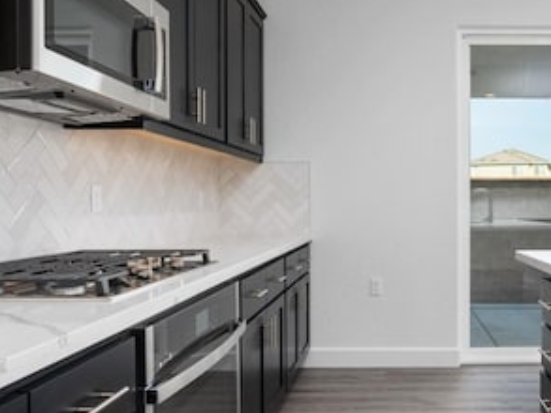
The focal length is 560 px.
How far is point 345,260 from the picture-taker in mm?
3698

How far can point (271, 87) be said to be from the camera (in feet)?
12.4

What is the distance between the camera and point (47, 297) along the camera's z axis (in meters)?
1.38

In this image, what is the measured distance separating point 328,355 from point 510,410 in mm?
1296

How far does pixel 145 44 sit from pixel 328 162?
6.44ft

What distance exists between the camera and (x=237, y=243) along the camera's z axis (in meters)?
3.09

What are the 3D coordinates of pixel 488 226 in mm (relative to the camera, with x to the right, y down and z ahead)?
(1482, 140, 3661)

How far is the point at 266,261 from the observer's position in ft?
8.09

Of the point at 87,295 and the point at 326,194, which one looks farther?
the point at 326,194

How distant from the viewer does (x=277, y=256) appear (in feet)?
8.80

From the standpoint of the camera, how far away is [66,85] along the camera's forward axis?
4.95ft

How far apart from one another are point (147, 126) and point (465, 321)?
2.51 metres

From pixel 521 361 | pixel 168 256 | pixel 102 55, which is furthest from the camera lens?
pixel 521 361

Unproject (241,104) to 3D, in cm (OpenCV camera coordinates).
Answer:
(-16, -58, 322)

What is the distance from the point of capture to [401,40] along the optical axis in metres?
3.58

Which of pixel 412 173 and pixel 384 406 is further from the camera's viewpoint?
pixel 412 173

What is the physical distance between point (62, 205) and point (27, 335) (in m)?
1.30

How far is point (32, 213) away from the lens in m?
2.10

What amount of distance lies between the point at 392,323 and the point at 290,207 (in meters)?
1.03

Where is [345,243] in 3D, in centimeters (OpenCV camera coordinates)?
(48, 24, 370)

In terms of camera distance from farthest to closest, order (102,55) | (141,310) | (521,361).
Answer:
1. (521,361)
2. (102,55)
3. (141,310)

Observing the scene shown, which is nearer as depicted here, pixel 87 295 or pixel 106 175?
pixel 87 295

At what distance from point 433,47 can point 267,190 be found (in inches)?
57.3
